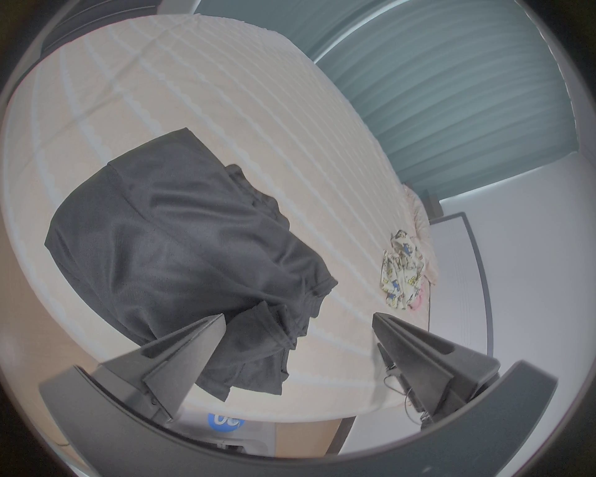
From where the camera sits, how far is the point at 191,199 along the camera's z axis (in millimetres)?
152

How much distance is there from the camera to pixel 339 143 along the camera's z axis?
49.2 centimetres

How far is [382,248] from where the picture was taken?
503 millimetres

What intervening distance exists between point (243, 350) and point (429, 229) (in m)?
1.480

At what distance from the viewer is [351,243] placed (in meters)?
0.377

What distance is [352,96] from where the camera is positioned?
1043mm

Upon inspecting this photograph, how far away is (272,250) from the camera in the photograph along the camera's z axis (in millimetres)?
209

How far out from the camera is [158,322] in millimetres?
111

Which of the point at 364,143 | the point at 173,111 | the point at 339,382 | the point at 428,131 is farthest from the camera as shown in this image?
the point at 428,131

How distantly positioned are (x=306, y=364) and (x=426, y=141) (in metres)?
1.775

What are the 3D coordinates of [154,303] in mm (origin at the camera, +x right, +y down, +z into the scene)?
(-133, 60, 112)

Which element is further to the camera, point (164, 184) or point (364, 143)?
point (364, 143)

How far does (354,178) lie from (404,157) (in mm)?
1288

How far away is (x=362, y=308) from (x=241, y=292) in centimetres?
30.2

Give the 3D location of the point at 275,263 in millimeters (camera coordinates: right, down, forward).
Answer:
(-29, 33, 209)

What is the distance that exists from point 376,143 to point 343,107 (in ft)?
1.237

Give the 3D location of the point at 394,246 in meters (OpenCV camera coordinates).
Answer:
(0.377, 0.032, 0.573)

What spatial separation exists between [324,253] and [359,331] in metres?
0.206

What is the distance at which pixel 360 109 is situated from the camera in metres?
1.102

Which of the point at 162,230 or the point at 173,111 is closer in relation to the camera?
the point at 162,230

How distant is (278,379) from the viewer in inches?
6.64

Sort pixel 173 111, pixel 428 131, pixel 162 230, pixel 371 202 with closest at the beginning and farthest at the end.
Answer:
pixel 162 230 < pixel 173 111 < pixel 371 202 < pixel 428 131

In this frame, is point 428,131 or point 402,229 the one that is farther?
point 428,131
